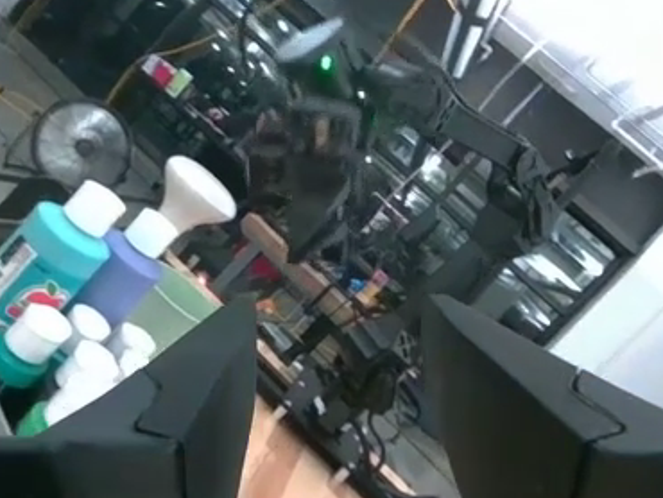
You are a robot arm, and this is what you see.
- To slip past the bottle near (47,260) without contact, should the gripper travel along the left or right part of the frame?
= right
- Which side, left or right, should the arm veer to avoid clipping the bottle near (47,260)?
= right
